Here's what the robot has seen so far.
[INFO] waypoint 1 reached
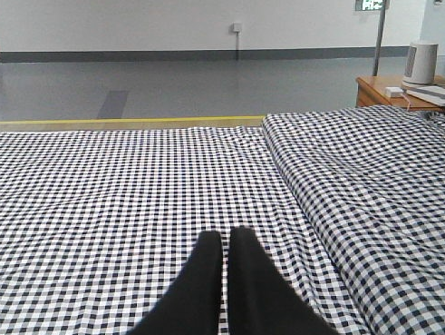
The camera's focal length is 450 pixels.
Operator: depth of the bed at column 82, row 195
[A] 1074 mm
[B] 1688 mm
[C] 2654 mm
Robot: [A] 1074 mm
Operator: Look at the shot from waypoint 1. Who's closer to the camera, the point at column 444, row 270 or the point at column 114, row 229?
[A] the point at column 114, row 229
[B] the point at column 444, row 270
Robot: [B] the point at column 444, row 270
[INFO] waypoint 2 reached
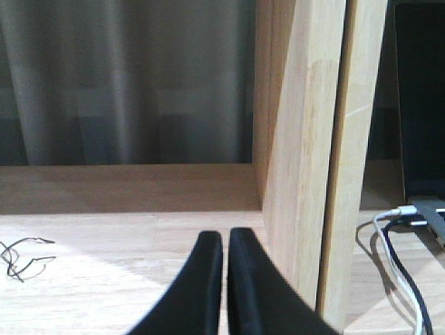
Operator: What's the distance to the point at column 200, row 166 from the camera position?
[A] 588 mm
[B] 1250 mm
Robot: [A] 588 mm
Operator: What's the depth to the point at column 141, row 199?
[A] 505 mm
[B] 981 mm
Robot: [A] 505 mm
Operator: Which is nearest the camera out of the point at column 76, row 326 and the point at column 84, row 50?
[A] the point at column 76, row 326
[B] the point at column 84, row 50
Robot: [A] the point at column 76, row 326
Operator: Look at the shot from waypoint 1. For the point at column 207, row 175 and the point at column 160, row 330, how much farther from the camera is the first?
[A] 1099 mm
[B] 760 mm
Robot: [A] 1099 mm
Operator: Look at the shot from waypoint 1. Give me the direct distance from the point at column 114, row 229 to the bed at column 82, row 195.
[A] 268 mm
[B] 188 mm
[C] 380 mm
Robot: [B] 188 mm
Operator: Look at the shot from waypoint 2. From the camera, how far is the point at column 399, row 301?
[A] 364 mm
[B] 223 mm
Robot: [A] 364 mm
